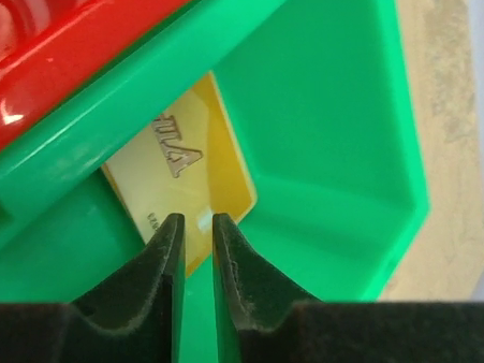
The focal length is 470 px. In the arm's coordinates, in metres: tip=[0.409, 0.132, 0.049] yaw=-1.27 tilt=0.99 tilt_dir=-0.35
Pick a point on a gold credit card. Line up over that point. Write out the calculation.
Gold credit card: at (185, 167)
Going straight down, the gripper lands at: (148, 207)
Error right in the picture ≈ 0.017 m
Error up in the picture ≈ 0.014 m
Picture right, in the arm's axes = (cos(yaw), sin(yaw)) = (cos(-1.27), sin(-1.27)) = (0.296, -0.955)
Picture up, in the arm's axes = (-sin(yaw), cos(yaw)) = (0.955, 0.296)
Move = error right * picture right + error up * picture up = 0.017 * (0.296, -0.955) + 0.014 * (0.955, 0.296) = (0.018, -0.012) m
Goal = tip + move = (0.409, 0.132) + (0.018, -0.012) = (0.427, 0.120) m
Length of the move = sqrt(0.018^2 + (-0.012)^2) = 0.022 m
Lined up to begin with (within 0.02 m)? 0.022 >= 0.02, so no
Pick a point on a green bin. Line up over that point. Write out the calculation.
Green bin: at (340, 70)
Going straight down, the gripper lands at: (148, 207)
Error right in the picture ≈ 0.046 m
Error up in the picture ≈ 0.048 m
Picture right, in the arm's axes = (cos(yaw), sin(yaw)) = (cos(-1.27), sin(-1.27)) = (0.296, -0.955)
Picture up, in the arm's axes = (-sin(yaw), cos(yaw)) = (0.955, 0.296)
Move = error right * picture right + error up * picture up = 0.046 * (0.296, -0.955) + 0.048 * (0.955, 0.296) = (0.059, -0.030) m
Goal = tip + move = (0.409, 0.132) + (0.059, -0.030) = (0.468, 0.102) m
Length of the move = sqrt(0.059^2 + (-0.030)^2) = 0.066 m
Lined up to begin with (within 0.02 m)? 0.066 >= 0.02, so no
